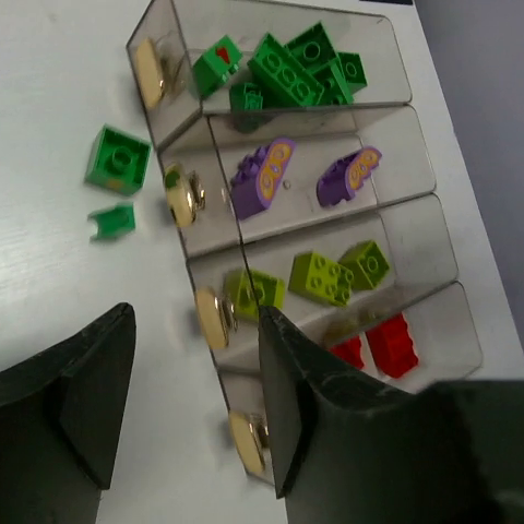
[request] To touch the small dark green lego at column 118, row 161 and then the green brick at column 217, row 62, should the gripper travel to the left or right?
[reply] right
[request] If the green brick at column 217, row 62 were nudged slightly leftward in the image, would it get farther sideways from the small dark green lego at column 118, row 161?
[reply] no
